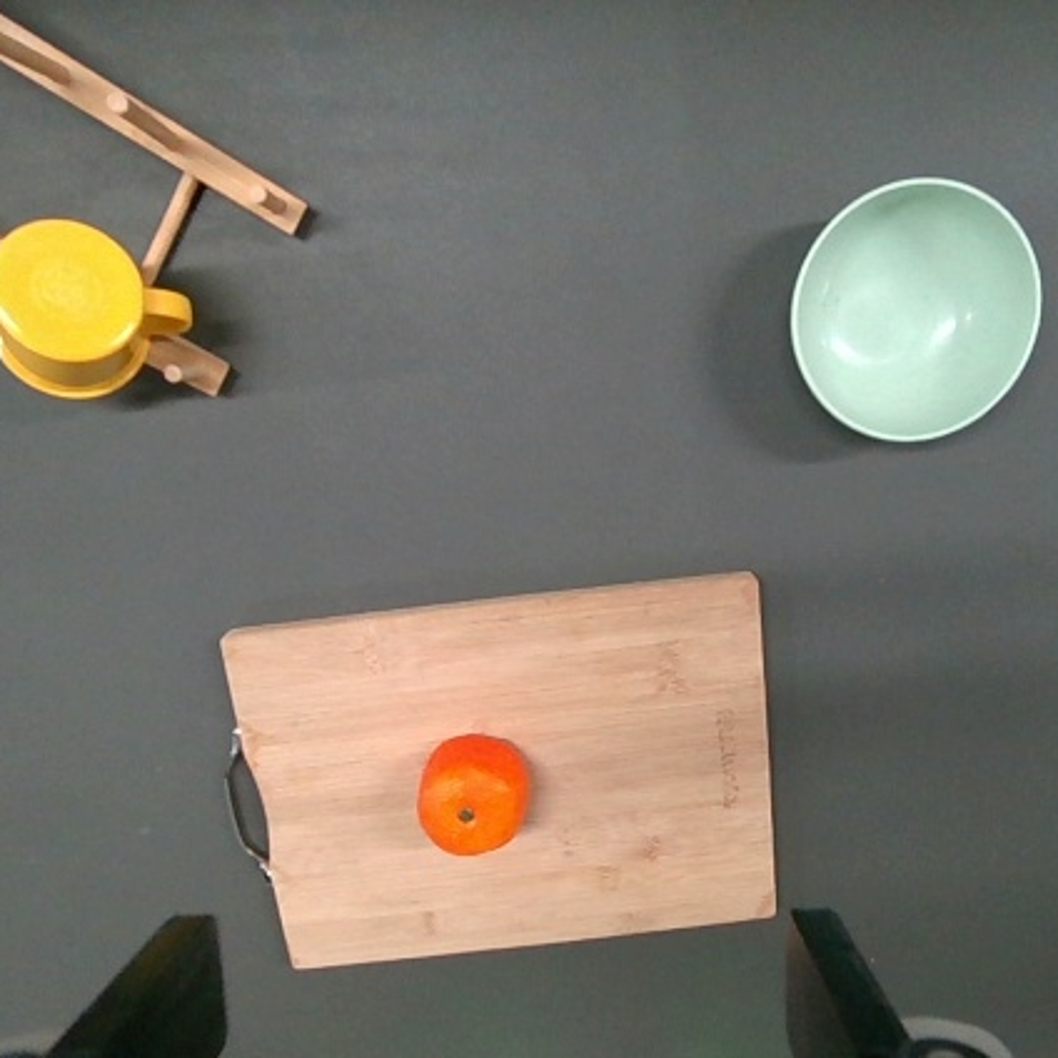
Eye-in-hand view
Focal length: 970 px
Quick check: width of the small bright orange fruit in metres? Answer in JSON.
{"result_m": 0.065}

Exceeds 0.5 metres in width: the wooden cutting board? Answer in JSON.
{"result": false}

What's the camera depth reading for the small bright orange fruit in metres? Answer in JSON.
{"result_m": 0.567}

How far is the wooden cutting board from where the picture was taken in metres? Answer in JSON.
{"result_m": 0.609}

